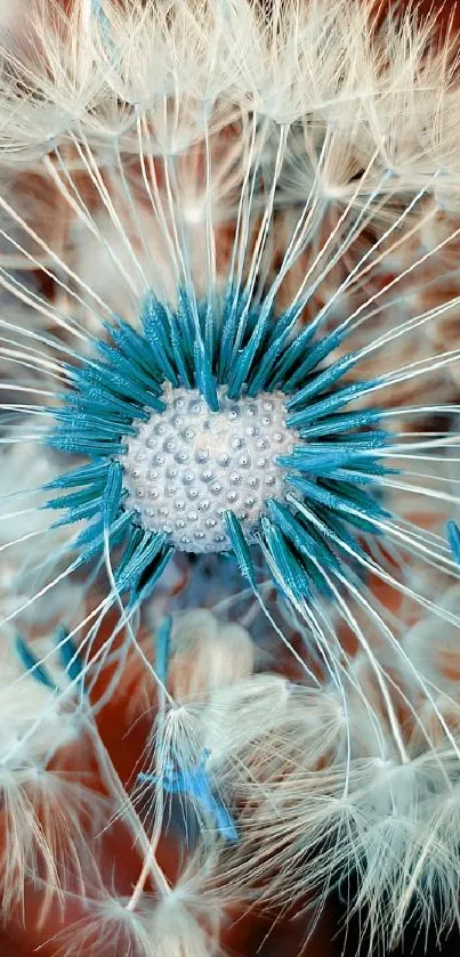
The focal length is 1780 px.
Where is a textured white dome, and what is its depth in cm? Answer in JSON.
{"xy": [208, 465], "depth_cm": 6.8}
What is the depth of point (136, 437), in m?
0.070
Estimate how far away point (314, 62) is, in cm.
6.9
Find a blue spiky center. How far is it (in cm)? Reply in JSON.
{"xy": [218, 445], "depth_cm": 6.8}
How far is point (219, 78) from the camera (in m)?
0.070
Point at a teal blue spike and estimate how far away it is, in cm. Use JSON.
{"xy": [336, 499], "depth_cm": 6.9}
